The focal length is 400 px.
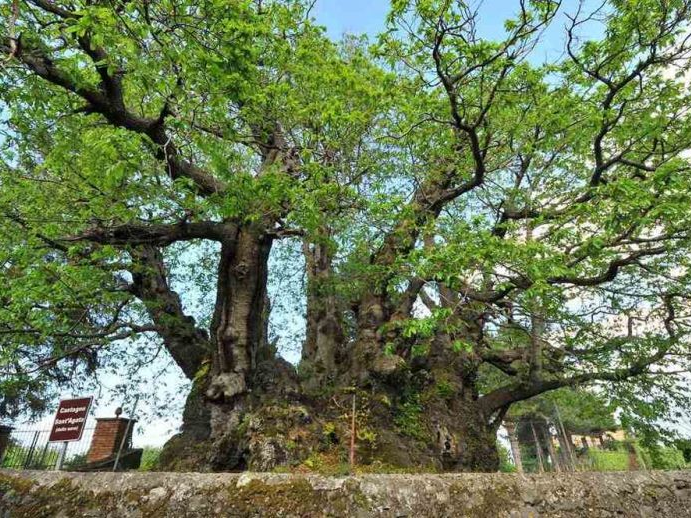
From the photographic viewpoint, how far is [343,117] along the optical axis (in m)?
6.27

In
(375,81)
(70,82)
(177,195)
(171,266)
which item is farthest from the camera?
(171,266)

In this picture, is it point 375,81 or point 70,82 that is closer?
point 70,82

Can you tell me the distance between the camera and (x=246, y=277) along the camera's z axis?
23.2ft

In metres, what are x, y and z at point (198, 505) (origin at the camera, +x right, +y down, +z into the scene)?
(-0.85, 1.42, 2.31)

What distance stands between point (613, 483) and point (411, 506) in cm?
160

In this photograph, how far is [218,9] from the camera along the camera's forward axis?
478 cm

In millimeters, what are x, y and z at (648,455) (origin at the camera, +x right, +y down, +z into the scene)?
(7837, 5081, 10513)

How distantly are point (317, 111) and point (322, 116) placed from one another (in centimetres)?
87

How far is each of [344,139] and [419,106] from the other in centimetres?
149

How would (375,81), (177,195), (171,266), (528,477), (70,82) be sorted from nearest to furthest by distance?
(528,477)
(70,82)
(177,195)
(375,81)
(171,266)

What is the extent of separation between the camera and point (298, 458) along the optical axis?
5.50 m

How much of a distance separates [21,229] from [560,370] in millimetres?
11127

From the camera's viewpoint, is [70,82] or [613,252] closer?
[70,82]

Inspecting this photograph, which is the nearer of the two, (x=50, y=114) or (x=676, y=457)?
(x=50, y=114)

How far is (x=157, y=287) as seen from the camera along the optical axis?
8456mm

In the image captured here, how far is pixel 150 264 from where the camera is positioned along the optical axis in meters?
8.55

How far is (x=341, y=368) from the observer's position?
8.31m

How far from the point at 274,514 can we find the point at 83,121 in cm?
667

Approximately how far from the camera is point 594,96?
680 centimetres

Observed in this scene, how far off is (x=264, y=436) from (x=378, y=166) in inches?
203

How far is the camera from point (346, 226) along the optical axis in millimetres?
7895

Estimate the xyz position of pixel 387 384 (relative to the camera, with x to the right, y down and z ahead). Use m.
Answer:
(0.78, 2.32, 7.46)
